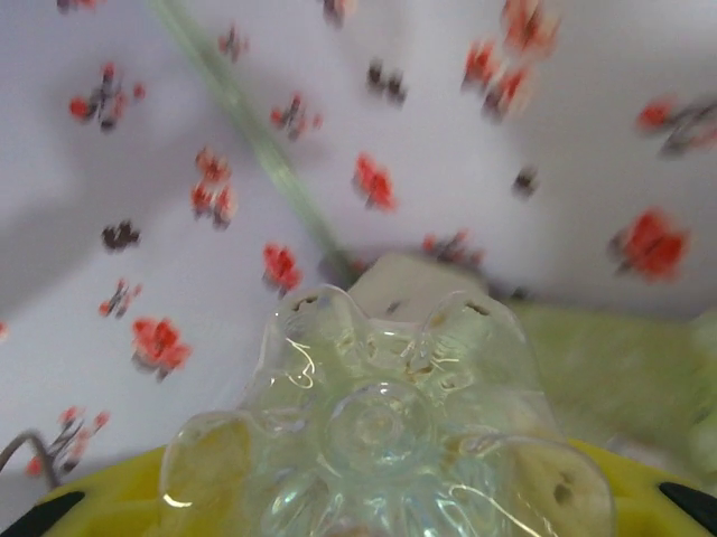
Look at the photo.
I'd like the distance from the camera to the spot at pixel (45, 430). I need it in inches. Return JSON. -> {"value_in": 24.9}
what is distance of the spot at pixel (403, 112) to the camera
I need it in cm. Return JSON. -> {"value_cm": 61.5}
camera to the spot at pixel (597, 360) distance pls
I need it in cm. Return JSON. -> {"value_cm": 59.5}
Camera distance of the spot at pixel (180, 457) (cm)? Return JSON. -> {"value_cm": 7.0}
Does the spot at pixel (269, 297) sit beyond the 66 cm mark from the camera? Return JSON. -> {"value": true}
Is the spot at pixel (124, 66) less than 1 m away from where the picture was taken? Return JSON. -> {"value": true}
